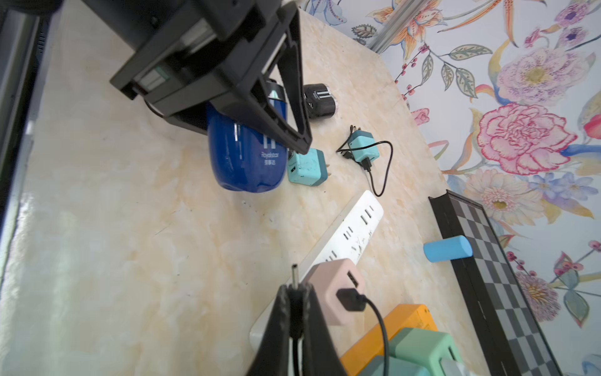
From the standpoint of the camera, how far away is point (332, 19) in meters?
0.626

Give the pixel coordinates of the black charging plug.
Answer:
[293, 271]

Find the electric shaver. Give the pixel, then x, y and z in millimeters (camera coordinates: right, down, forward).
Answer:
[244,157], at (-28, -12, 119)

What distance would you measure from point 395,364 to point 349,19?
30.19 inches

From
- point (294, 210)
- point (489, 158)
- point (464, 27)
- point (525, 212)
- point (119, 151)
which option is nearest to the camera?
point (119, 151)

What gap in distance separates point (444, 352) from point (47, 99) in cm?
37.3

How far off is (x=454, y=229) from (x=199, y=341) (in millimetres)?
450

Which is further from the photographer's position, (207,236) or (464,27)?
(464,27)

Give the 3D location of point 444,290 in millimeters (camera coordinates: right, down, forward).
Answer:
(249, 169, 345)

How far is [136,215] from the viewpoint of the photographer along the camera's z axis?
16.5 centimetres

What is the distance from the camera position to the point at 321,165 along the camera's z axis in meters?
0.268

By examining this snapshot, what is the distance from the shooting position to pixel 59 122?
0.163 m

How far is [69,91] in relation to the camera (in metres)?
0.175

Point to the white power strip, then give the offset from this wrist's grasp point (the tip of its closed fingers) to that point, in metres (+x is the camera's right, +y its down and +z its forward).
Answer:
[358, 224], offset (0.080, 0.000, 0.165)

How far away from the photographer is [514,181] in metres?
0.467

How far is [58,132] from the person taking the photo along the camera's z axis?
0.160 metres

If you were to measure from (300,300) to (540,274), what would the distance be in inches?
25.14

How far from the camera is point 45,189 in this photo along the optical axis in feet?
0.470

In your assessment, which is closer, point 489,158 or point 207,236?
point 207,236

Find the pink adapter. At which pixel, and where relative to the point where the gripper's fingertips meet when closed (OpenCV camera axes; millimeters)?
[335,289], offset (29, 21, 53)

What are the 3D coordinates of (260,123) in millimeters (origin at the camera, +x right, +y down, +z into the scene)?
(-17, -28, 110)
